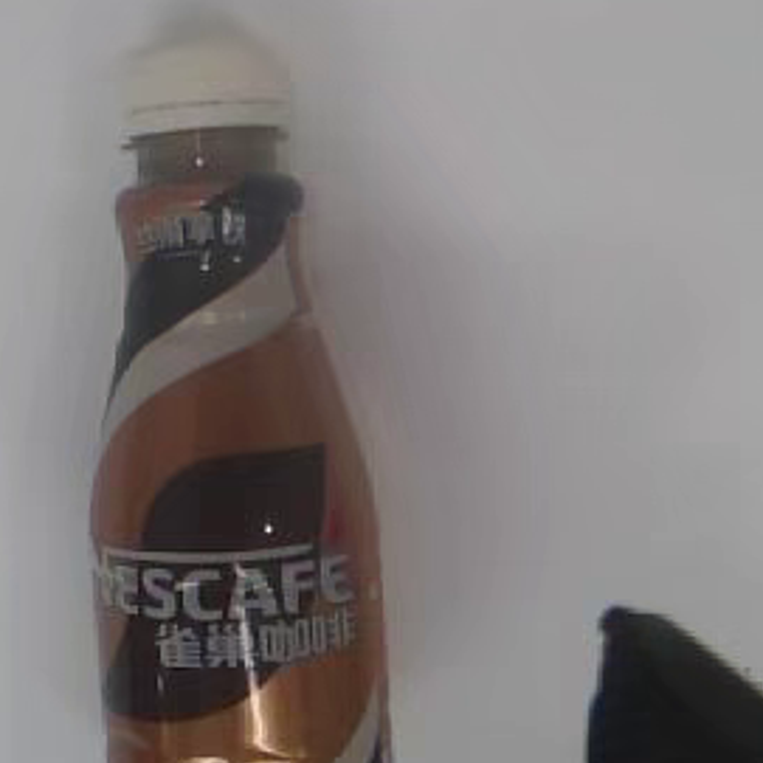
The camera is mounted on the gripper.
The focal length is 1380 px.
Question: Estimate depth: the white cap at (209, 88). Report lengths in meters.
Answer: 0.262

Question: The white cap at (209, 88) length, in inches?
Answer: 1.3

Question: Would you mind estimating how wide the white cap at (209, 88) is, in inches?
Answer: 0.7

